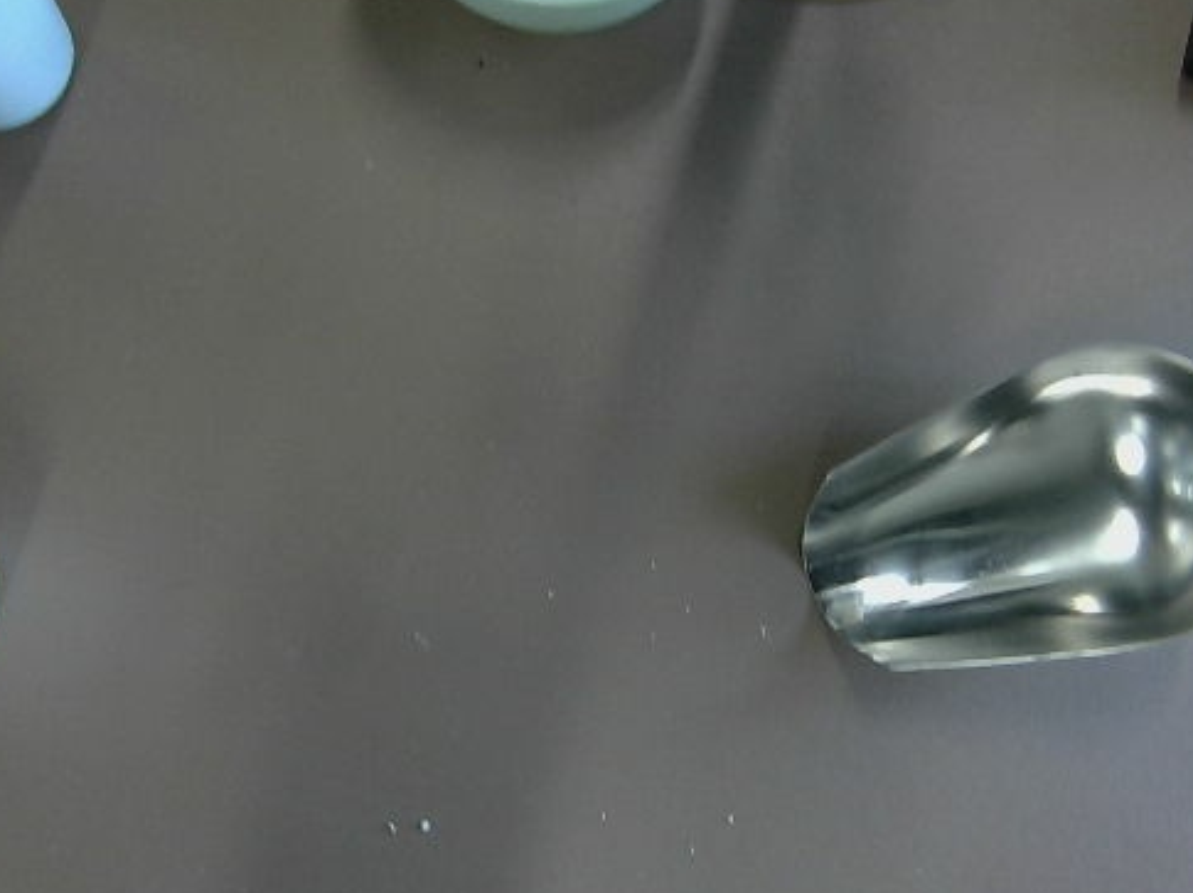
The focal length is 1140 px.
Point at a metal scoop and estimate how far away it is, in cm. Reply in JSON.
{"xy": [1120, 434], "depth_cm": 36.0}
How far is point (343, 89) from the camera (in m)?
0.441
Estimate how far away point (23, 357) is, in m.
0.416
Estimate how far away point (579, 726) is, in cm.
39.3
